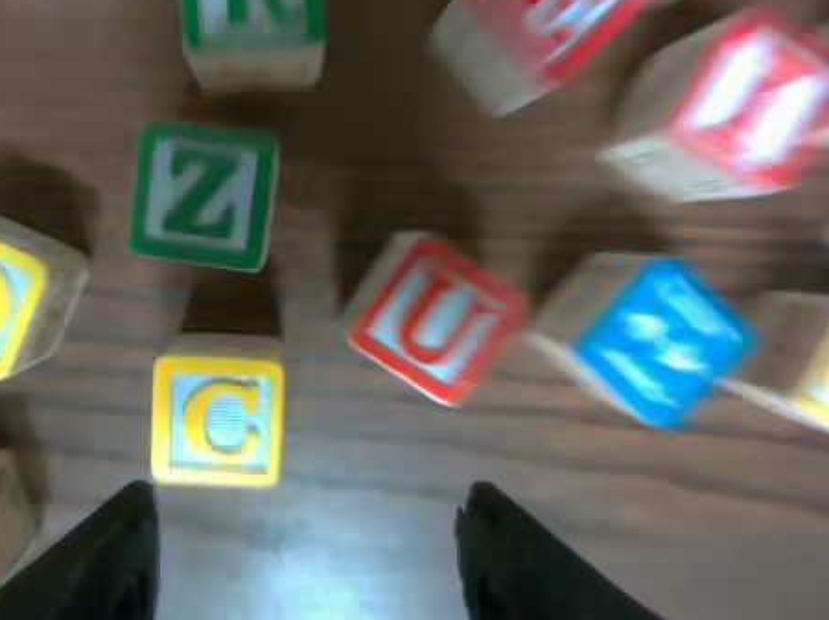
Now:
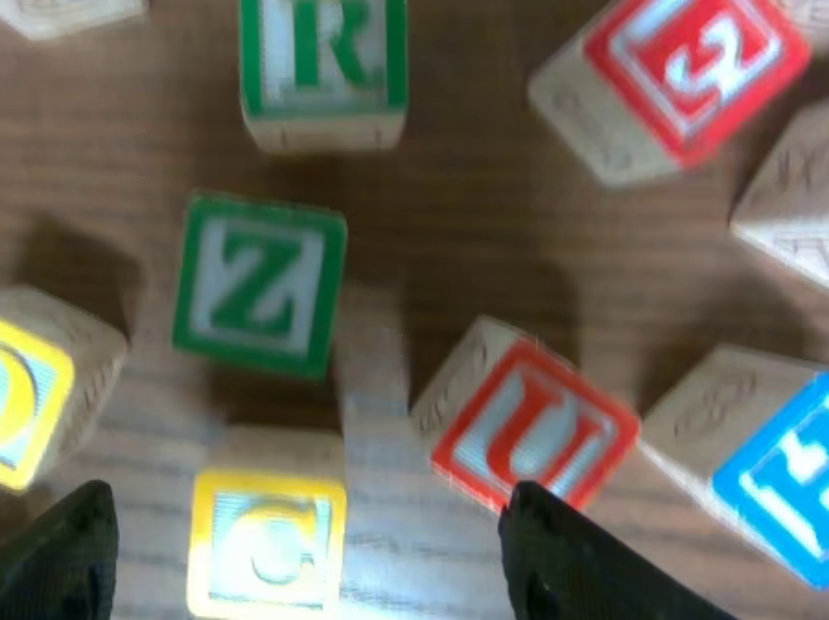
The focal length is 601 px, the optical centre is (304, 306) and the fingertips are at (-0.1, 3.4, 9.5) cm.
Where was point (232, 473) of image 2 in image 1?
[186, 358]
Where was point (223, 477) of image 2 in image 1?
[178, 360]
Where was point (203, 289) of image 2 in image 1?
[155, 199]
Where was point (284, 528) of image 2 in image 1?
[232, 404]
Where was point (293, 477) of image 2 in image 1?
[239, 358]
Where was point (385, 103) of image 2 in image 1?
[306, 36]
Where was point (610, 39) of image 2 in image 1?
out of view
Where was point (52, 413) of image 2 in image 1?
[27, 311]
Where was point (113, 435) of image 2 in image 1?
[79, 345]
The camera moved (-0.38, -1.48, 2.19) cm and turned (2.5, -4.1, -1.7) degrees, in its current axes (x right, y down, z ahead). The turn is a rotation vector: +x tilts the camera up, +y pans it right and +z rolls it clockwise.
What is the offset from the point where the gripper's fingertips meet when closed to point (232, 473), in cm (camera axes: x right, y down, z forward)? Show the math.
Same point in image 1: (186, 358)
Lens distortion: small
With the camera's turn undone = (186, 358) rotated by (-2.5, 4.1, 1.7) degrees = (228, 381)
Shift in y = 381 − 473 = -92 px
Pixels from centre = 381 − 306 = 75 px
Depth = (focal length × move down − pixels from centre × move ahead) ÷ shift = (601 × (-1.48) − 75 × 2.19) ÷ (-92) = (-889.48 − 164.25) ÷ (-92) = -1053.73 ÷ (-92) = 11.5 cm
Right of the camera = (x − centre x) × depth ÷ focal length = (232 − 304) × 11.5 ÷ 601 = -1.4 cm
Down from the camera = (y − centre y) × depth ÷ focal length = (473 − 306) × 11.5 ÷ 601 = 3.2 cm
Offset = (right, down, depth) − fingertips = (-1.4, 3.2, 11.5) − (-0.1, 3.4, 9.5) = (-1.3, -0.2, 2.0) cm
Between the fingers? no
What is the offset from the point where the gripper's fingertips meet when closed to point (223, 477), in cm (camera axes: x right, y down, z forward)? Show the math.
Same point in image 1: (178, 360)
Lens distortion: small
With the camera's turn undone = (178, 360) rotated by (-2.5, 4.1, 1.7) degrees = (220, 383)
Shift in y = 383 − 477 = -94 px
Pixels from centre = 383 − 306 = 77 px
Depth = (focal length × move down − pixels from centre × move ahead) ÷ shift = (601 × (-1.48) − 77 × 2.19) ÷ (-94) = (-889.48 − 168.63) ÷ (-94) = -1058.11 ÷ (-94) = 11.3 cm
Right of the camera = (x − centre x) × depth ÷ focal length = (223 − 304) × 11.3 ÷ 601 = -1.5 cm
Down from the camera = (y − centre y) × depth ÷ focal length = (477 − 306) × 11.3 ÷ 601 = 3.2 cm
Offset = (right, down, depth) − fingertips = (-1.5, 3.2, 11.3) − (-0.1, 3.4, 9.5) = (-1.4, -0.2, 1.8) cm
Between the fingers? no
